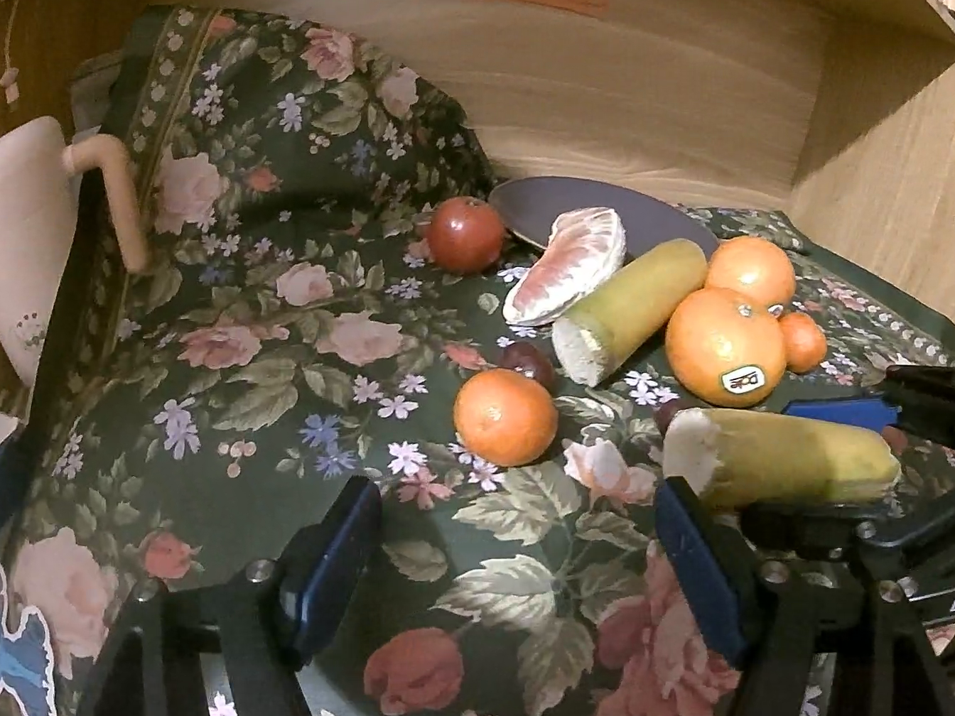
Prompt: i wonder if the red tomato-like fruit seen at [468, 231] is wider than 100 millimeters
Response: no

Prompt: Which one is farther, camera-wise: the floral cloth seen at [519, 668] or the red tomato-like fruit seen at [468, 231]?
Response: the red tomato-like fruit

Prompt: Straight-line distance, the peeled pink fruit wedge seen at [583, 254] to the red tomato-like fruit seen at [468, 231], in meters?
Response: roughly 0.066 meters

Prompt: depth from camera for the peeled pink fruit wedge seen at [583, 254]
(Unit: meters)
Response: roughly 0.231 meters

